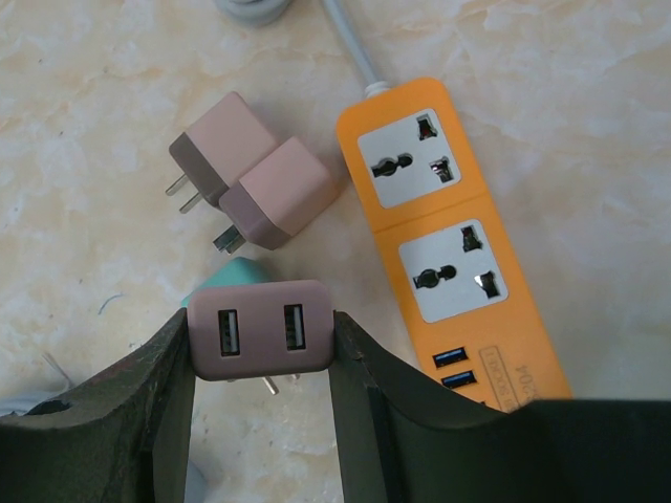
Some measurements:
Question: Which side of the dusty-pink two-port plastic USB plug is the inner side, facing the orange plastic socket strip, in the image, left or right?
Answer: right

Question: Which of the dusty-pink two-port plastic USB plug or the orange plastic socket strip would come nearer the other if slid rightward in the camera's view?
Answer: the dusty-pink two-port plastic USB plug

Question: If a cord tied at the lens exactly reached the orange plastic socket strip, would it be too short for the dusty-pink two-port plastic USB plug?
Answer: no

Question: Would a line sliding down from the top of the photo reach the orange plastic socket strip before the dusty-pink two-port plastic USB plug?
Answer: yes

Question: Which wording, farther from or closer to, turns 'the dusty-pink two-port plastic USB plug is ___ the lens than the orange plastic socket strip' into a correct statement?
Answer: closer to

